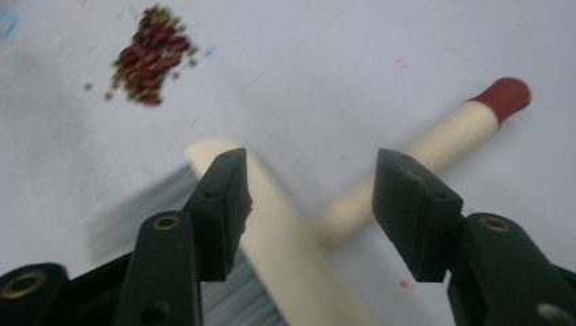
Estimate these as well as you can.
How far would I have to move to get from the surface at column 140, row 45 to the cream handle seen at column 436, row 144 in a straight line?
22.5 cm

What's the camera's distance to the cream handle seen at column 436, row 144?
17.2 cm

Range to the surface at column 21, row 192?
19.2 cm

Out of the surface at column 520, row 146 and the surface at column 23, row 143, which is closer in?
the surface at column 520, row 146

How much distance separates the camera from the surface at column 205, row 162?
18.4 cm

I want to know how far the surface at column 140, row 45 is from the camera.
23.0 cm

